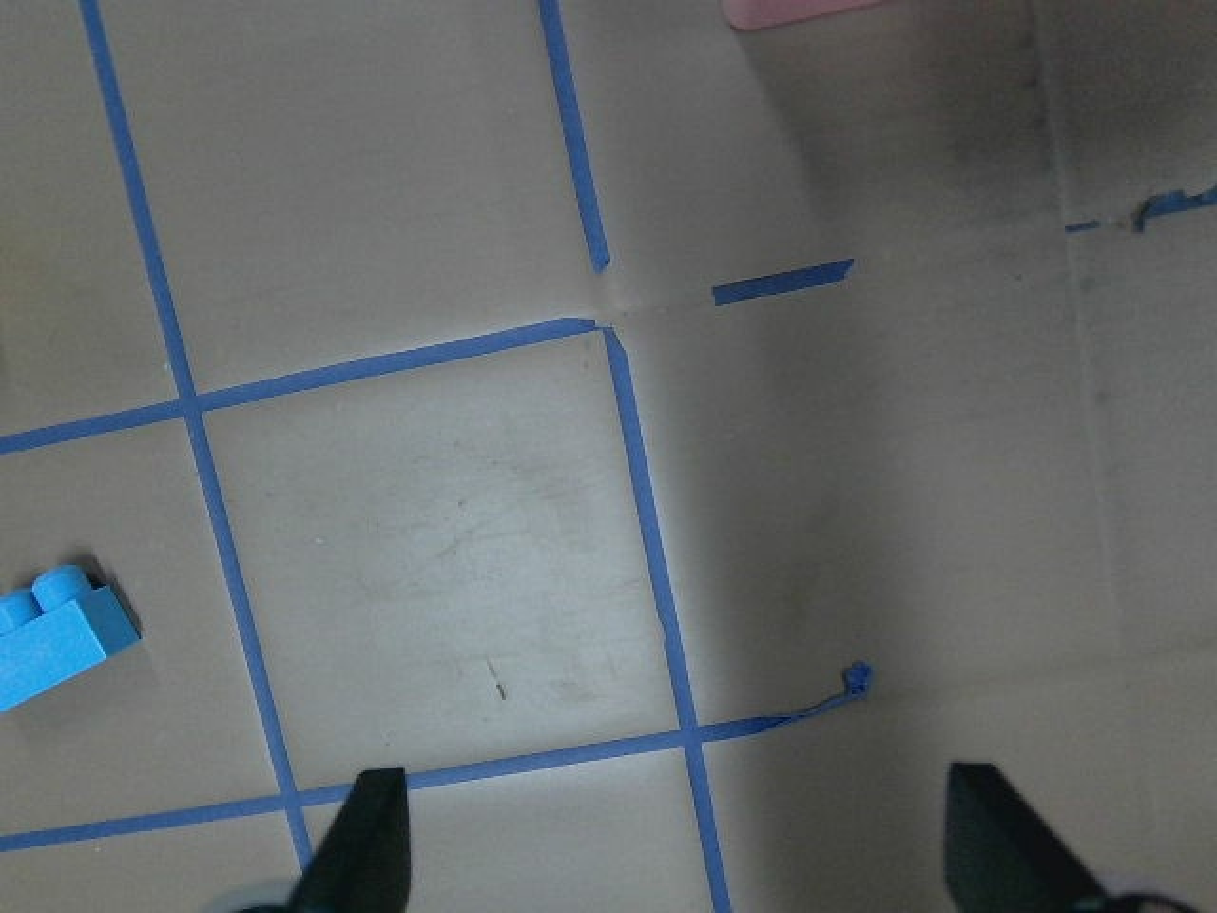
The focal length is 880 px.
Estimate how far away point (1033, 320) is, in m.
0.456
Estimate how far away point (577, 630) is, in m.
0.494
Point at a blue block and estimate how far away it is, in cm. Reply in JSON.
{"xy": [56, 643], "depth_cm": 47.9}
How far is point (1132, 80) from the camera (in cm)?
43.7
